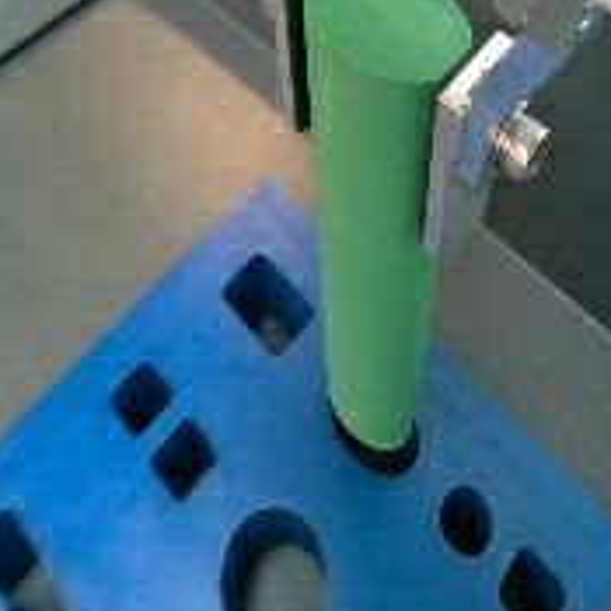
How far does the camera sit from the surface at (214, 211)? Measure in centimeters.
36.9 centimeters

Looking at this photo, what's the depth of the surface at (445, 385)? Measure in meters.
0.256 meters

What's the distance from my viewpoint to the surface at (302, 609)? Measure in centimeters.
26.5 centimeters

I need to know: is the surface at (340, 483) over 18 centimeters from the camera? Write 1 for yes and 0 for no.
1

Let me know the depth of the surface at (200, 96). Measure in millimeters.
416 millimeters

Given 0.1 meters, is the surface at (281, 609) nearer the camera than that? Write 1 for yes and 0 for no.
0

